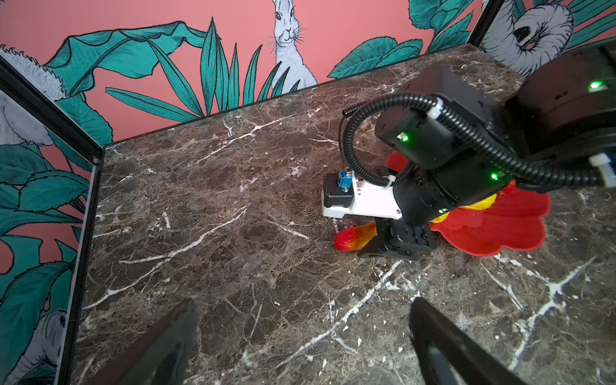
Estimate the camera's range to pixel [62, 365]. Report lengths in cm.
31.6 cm
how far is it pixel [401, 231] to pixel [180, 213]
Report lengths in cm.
38.6 cm
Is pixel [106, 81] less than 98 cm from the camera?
yes
